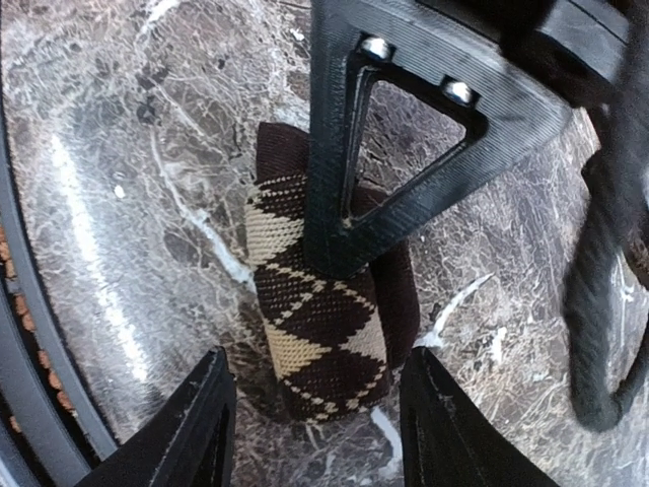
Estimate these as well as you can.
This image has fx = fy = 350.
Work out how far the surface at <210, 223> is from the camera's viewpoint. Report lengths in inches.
Maybe 4.8 in.
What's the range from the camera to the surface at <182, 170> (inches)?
4.8 in or so.
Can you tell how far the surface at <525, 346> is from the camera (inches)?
Approximately 6.4 in.
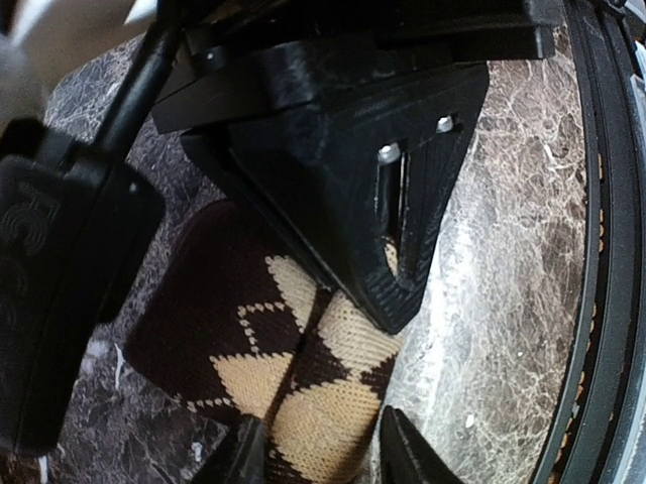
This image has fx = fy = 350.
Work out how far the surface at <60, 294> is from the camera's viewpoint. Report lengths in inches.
Maybe 1.3 in.
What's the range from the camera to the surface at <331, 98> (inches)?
1.9 in or so.
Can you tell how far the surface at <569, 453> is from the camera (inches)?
Approximately 4.2 in.
